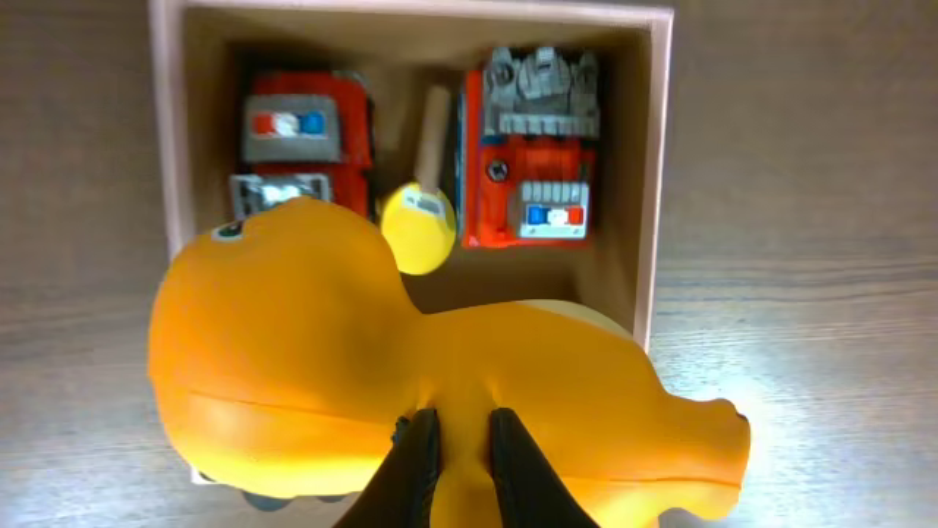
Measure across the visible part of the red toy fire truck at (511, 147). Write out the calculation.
True size ≈ 6.8 cm
Edges: (459, 147), (595, 147)
Apparent size = 595 − 459 = 136 px
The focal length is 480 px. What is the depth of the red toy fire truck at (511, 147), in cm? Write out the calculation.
Distance from the camera = focal length × true size / apparent size = 480 × 6.8 / 136 = 24.0 cm
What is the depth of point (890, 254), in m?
0.32
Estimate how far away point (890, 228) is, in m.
0.32
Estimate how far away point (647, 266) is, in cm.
20.1
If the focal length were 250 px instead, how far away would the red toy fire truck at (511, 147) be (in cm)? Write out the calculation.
Distance from the camera = focal length × true size / apparent size = 250 × 6.8 / 136 = 12.5 cm
